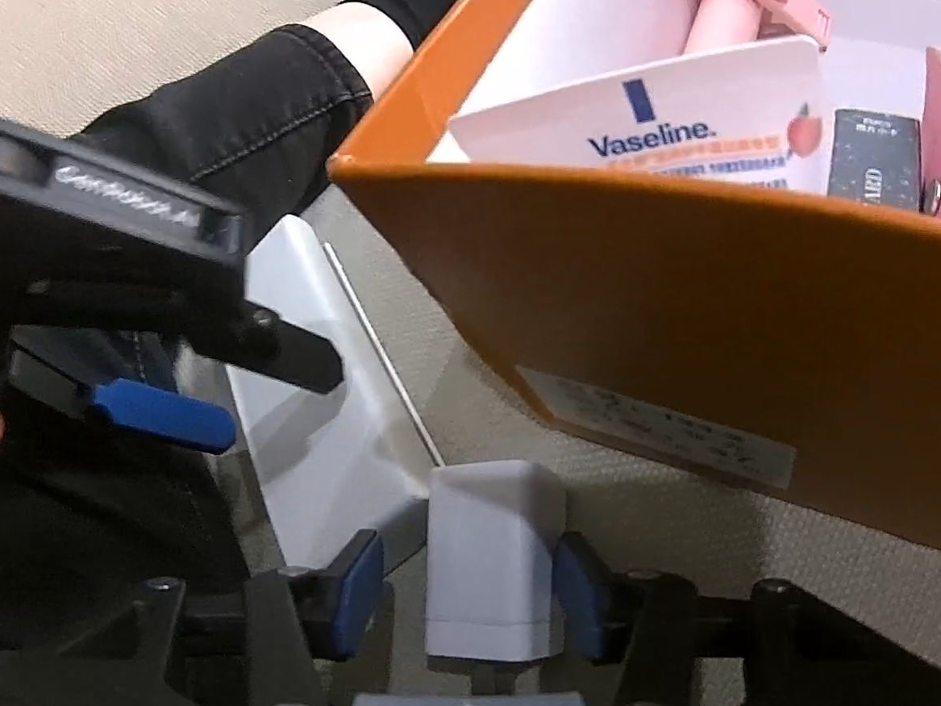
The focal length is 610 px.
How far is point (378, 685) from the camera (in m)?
0.189
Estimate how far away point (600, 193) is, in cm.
7.6
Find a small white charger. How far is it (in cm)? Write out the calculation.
Position in the image: (496, 519)
Edge pixels: (494, 661), (497, 461)
Span in the image = sqrt((497 - 494)^2 + (661 - 461)^2) = 200 px
True span: about 4.4 cm
Depth = focal length * true span / span in the image = 610 * 4.4 / 200 = 13.4 cm
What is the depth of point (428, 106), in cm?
11.7
